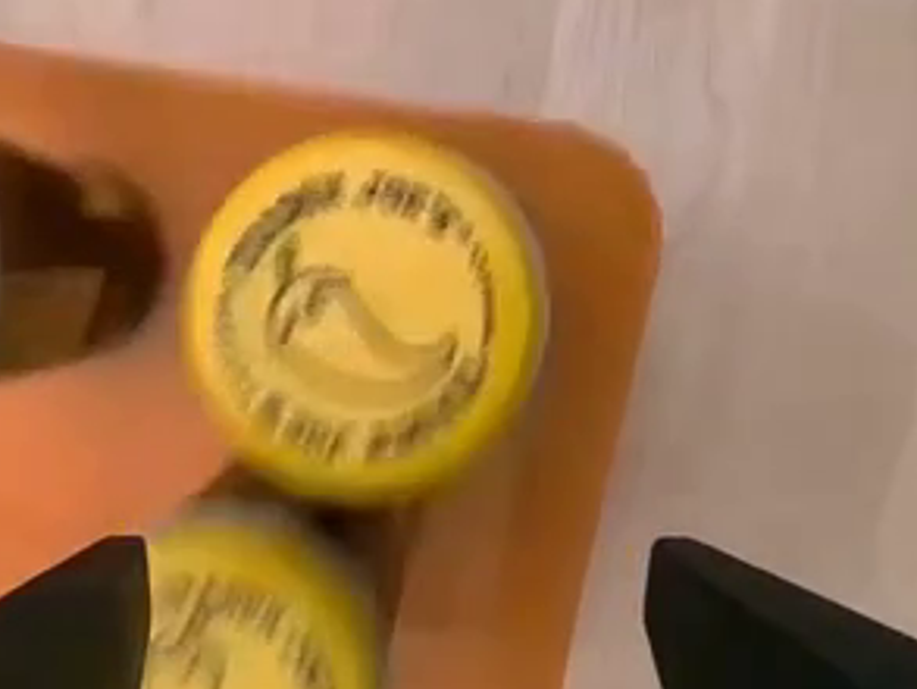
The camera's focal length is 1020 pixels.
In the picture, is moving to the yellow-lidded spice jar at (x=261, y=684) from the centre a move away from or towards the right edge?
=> Away from
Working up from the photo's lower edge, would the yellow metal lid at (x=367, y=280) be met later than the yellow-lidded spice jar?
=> Yes
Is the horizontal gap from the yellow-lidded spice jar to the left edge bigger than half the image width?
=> No
